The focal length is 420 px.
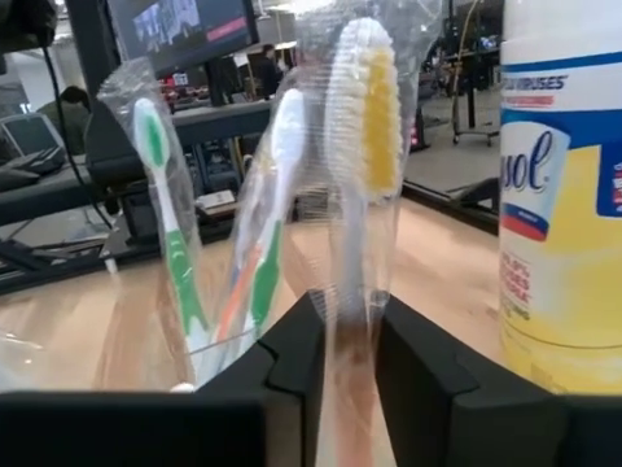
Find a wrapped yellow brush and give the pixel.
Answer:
(364, 110)

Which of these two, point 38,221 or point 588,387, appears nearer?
point 588,387

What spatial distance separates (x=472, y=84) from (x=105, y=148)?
547.7 cm

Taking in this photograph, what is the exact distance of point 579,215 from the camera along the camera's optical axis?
171mm

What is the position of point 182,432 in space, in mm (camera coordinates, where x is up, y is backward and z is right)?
(-17, -36, -11)

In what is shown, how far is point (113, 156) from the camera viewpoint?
0.494 meters

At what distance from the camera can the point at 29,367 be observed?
34.9cm

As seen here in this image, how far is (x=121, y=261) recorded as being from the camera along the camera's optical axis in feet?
1.752

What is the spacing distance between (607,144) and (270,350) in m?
0.154

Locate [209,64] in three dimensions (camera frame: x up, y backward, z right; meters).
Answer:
(0.395, -0.979, -0.238)

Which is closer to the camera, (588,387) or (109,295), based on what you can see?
(588,387)

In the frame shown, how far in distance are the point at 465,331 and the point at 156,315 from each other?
27.9 cm

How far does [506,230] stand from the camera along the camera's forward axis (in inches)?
8.51

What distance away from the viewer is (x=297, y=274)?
442 mm

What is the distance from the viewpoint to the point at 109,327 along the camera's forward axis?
39.5 centimetres

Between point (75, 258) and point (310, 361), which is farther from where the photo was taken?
point (75, 258)

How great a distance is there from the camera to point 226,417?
35 millimetres

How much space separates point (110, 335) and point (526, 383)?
392 millimetres
